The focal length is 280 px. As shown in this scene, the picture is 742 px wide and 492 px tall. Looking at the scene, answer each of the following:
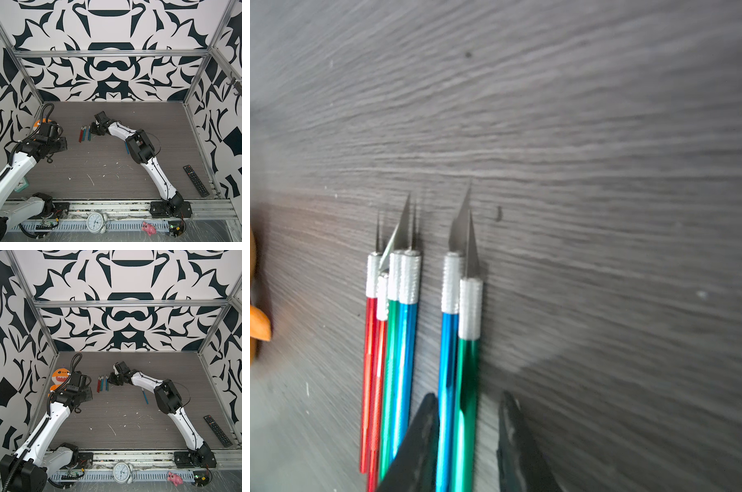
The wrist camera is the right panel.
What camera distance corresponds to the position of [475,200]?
0.330 ft

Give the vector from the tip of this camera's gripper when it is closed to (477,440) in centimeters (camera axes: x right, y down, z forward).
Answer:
(0.0, 1.8, 1.0)

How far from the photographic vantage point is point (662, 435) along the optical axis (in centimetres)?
7.1

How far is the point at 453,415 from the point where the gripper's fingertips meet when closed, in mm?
11

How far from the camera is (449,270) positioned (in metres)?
0.101

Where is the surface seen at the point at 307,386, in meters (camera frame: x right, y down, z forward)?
(-0.147, 0.102, 0.200)

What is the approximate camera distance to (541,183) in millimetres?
86

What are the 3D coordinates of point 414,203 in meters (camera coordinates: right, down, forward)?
(-0.037, -0.017, 0.120)

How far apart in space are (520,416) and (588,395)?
20 mm

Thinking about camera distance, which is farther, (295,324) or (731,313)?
(295,324)

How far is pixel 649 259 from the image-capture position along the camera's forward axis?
0.234 ft

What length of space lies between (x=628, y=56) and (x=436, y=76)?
7.1 centimetres

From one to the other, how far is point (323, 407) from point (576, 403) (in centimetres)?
18.8

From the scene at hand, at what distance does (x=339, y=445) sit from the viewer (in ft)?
0.565

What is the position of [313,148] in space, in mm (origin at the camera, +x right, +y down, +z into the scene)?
(-124, -62, 177)

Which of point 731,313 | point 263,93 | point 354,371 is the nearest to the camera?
point 731,313

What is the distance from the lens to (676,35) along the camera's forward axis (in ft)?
0.219

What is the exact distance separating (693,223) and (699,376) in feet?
0.106

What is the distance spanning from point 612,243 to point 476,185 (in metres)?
0.049

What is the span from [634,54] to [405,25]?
100 mm

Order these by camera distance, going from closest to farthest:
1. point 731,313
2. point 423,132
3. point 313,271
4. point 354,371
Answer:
point 731,313 → point 423,132 → point 354,371 → point 313,271

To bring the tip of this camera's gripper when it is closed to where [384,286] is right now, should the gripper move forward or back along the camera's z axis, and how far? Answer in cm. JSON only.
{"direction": "forward", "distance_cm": 2.9}

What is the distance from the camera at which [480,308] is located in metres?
0.098

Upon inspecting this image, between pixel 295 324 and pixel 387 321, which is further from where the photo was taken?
pixel 295 324

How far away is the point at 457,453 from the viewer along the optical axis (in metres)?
0.098

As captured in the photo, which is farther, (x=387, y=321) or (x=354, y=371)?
(x=354, y=371)

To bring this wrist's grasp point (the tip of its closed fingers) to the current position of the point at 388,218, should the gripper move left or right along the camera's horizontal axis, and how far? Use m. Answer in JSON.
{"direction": "left", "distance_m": 0.046}
